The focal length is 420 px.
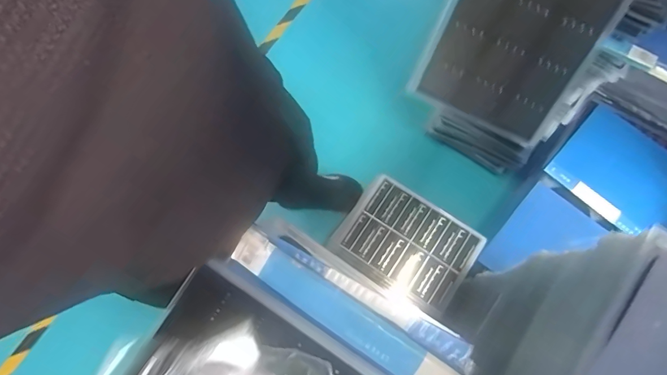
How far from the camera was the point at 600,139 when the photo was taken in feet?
3.558

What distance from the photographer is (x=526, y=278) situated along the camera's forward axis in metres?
0.661

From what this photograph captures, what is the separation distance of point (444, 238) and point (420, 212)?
0.076m

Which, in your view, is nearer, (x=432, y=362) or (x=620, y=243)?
(x=620, y=243)

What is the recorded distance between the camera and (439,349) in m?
0.505

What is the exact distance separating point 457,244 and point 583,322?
0.509 meters

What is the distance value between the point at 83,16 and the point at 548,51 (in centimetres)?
52.7

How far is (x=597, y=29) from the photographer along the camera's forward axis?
0.519 metres

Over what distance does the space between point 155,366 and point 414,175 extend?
0.961 meters

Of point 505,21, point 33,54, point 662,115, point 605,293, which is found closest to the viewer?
point 33,54

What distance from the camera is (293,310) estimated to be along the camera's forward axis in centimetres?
51.6

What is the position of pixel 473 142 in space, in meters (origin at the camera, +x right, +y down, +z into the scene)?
(0.402, -0.130, 1.214)

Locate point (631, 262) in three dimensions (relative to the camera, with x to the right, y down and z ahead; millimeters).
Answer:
(294, 74, 418)

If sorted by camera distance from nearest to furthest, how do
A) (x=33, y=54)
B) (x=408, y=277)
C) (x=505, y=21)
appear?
(x=33, y=54) → (x=505, y=21) → (x=408, y=277)

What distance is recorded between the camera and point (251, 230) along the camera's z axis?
53.2cm

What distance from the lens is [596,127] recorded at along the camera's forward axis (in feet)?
3.542

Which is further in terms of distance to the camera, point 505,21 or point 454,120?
point 454,120

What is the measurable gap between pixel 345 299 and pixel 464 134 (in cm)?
82.6

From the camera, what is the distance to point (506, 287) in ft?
2.260

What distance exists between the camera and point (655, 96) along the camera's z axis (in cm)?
102.6

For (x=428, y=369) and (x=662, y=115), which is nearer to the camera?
(x=428, y=369)

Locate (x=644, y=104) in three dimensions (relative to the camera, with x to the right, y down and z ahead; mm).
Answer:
(785, -211, 1072)

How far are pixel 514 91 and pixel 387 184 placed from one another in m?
0.439
